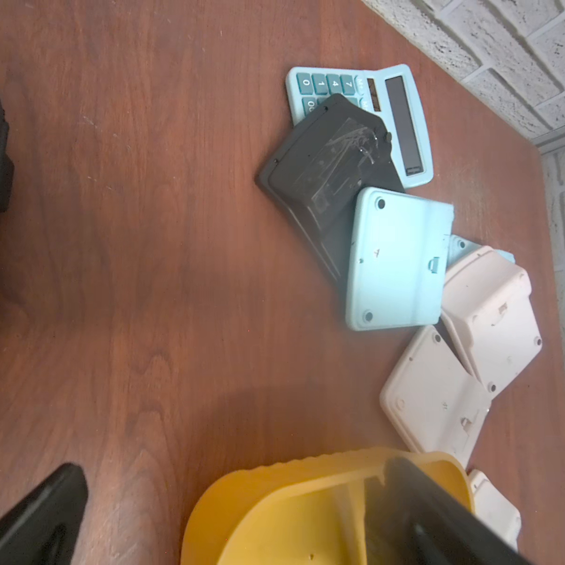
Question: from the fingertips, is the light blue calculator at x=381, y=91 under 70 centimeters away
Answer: yes

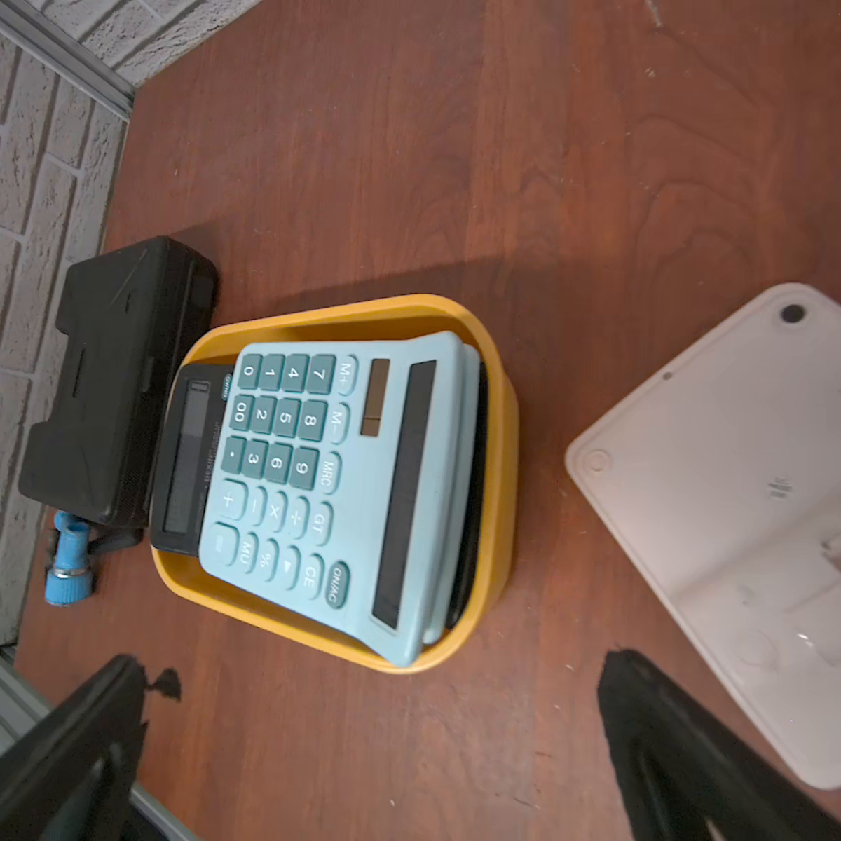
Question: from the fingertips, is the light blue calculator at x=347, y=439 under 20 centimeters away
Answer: yes

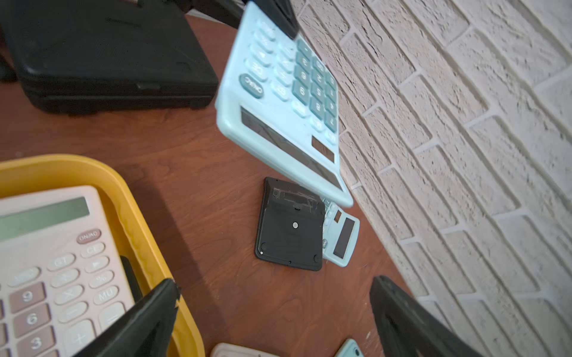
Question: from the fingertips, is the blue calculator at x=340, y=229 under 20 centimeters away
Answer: no

